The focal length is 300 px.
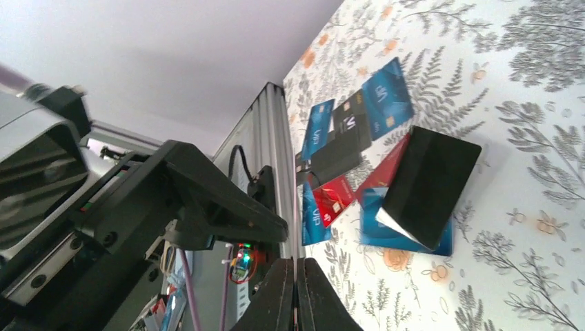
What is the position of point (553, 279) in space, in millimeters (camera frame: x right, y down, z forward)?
(147, 63, 166)

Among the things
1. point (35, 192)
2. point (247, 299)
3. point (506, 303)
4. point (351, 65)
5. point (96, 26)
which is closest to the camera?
point (35, 192)

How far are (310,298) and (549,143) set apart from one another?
0.670 ft

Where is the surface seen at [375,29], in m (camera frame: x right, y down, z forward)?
(0.103, -0.176, 0.372)

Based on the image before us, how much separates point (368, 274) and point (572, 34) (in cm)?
23.2

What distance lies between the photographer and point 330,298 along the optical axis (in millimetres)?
65

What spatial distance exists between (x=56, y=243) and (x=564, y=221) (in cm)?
26.8

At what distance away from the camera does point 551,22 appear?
20.7 centimetres

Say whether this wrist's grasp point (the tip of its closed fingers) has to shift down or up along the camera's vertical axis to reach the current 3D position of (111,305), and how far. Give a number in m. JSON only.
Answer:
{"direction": "down", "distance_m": 0.039}

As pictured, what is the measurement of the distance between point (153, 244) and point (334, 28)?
1.342 feet

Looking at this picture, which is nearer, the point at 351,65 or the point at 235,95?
the point at 351,65

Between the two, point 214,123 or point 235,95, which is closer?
point 235,95

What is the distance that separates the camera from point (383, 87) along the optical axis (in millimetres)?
329

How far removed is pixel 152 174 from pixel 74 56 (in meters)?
0.518

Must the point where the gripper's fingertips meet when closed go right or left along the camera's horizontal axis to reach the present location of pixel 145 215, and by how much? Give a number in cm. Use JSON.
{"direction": "left", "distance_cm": 8.4}

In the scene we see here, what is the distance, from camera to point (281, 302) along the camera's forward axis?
0.064 metres

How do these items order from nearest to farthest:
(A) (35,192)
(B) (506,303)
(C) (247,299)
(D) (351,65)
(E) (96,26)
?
(A) (35,192), (B) (506,303), (D) (351,65), (C) (247,299), (E) (96,26)

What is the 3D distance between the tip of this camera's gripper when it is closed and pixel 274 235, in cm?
7.0

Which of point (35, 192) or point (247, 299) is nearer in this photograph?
point (35, 192)

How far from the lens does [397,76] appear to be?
316mm

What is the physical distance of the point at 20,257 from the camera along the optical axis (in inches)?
4.92

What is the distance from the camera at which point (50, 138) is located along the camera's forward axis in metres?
0.106

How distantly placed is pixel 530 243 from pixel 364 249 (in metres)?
0.135

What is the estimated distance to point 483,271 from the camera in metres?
0.196

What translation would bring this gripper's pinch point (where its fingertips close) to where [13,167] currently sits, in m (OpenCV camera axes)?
(-0.096, -0.034, 0.003)

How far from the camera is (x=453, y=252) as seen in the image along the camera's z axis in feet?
0.705

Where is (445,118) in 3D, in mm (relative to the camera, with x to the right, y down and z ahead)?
(131, -43, 253)
